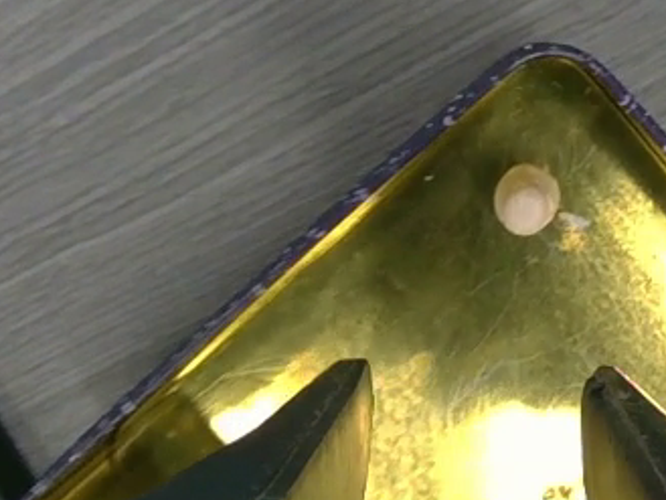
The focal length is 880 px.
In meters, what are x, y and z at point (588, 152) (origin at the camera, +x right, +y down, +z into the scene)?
(0.064, -0.024, 0.212)

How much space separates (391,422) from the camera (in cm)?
23.7

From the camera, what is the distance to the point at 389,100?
22.6cm

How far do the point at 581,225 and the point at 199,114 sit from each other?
0.103m

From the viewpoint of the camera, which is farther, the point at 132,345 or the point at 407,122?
the point at 132,345

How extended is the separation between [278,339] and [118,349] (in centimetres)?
4.7

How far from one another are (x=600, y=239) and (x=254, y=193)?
9.1 centimetres

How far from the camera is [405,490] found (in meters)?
0.240

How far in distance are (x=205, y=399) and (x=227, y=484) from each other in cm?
15.6

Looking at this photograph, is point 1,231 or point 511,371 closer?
point 511,371

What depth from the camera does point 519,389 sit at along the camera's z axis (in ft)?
0.747

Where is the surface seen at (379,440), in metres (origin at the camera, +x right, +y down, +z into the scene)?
(0.014, 0.052, 0.239)

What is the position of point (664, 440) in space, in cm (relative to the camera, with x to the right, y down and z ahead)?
(4.0, 2.3, 9.9)

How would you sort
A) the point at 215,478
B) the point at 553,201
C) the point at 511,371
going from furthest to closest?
the point at 511,371
the point at 553,201
the point at 215,478

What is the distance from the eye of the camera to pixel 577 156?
21.3 centimetres

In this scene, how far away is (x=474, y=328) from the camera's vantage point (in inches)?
8.94

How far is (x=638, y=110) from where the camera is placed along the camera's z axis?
0.546 feet

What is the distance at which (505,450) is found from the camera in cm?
23.2

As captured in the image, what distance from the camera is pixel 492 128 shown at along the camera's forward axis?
216 mm

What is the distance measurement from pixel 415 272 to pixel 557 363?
1.75 inches

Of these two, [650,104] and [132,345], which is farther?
[132,345]

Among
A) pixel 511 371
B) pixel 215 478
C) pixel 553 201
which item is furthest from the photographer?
pixel 511 371

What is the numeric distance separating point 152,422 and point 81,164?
0.234 ft
